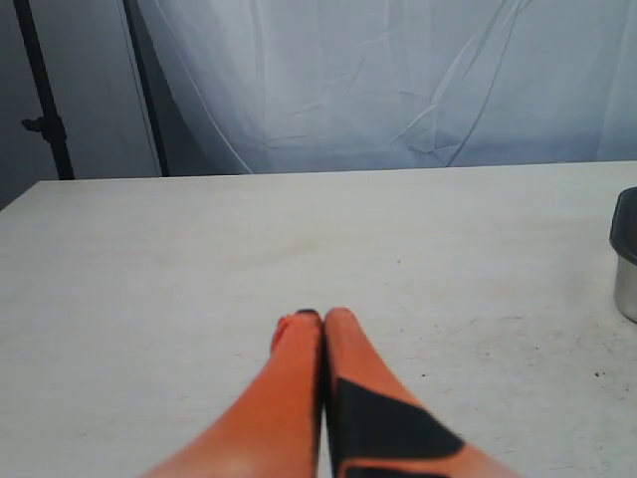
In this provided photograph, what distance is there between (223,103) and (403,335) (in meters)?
0.474

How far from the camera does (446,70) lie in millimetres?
678

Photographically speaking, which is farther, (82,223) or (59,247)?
(82,223)

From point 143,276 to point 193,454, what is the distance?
0.443 meters

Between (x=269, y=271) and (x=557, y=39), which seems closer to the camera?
(x=269, y=271)

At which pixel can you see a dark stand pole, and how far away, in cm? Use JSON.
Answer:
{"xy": [44, 101], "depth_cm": 69.6}

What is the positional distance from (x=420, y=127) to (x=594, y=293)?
1.186 ft

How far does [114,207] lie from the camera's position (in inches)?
24.16

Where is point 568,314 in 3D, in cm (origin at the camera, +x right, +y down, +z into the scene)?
(20.6, 8.0, 40.5)

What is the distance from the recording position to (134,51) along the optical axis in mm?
959

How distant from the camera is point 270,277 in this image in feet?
1.532

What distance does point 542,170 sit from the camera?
654mm

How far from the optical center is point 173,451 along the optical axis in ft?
1.014

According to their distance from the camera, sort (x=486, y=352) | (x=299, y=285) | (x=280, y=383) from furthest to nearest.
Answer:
(x=299, y=285)
(x=486, y=352)
(x=280, y=383)

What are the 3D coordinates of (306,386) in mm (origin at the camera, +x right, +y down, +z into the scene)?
(-2, 28, 82)

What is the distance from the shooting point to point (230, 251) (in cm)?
51.1

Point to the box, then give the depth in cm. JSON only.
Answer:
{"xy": [625, 260], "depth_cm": 37.7}

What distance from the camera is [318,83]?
2.258ft

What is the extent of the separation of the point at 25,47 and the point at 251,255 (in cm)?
44.5
